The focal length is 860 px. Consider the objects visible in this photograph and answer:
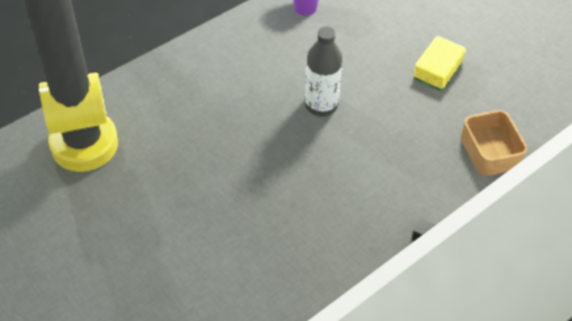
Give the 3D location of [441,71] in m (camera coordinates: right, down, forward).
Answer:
(0.287, -0.164, 1.577)

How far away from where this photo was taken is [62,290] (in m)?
1.336

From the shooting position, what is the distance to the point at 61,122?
1380 millimetres

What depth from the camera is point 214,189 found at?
1.454 m

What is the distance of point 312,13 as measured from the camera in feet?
5.639

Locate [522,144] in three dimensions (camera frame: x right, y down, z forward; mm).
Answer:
(406, -27, 1472)

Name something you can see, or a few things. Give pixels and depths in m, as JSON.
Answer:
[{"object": "sponge", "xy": [438, 63], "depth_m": 1.589}, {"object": "bottle", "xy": [323, 74], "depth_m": 1.467}]

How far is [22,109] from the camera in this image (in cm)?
247.0

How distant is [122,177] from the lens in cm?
146.6

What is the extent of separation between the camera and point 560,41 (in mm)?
1684

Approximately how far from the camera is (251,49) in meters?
1.657
